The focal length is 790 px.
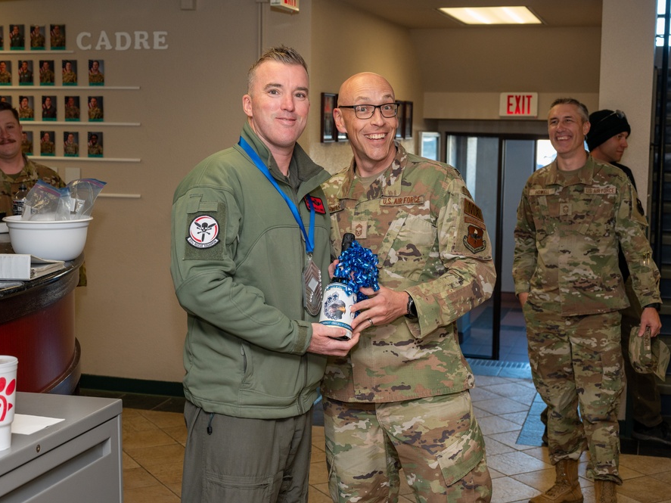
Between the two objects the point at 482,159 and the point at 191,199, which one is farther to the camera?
the point at 482,159

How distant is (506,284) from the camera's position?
1153cm

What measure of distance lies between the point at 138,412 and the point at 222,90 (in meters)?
2.31

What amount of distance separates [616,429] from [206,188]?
8.53ft

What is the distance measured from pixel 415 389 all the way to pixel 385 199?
25.1 inches

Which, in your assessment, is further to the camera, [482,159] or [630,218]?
[482,159]

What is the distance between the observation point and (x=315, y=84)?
18.3ft

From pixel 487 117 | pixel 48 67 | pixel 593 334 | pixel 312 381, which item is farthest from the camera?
pixel 487 117

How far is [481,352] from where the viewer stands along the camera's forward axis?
29.4 ft

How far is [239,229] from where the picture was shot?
7.27 feet

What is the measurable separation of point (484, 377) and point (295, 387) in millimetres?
4998

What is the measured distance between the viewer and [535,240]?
425cm

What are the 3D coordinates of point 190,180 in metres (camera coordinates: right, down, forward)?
(-0.41, -0.20, 2.23)

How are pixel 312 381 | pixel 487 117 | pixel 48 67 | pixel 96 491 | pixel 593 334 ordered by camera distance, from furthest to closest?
pixel 487 117, pixel 48 67, pixel 593 334, pixel 312 381, pixel 96 491

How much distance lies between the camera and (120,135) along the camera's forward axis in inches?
226

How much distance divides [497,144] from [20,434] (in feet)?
25.0

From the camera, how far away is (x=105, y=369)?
5978 mm

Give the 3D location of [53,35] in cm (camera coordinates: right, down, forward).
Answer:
(-205, -157, 578)

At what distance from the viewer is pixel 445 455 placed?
2530 mm

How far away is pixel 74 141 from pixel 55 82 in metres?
0.45

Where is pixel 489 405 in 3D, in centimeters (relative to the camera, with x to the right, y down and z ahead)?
(118, 117, 602)

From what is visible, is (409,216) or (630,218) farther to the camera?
(630,218)

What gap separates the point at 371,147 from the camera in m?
2.61
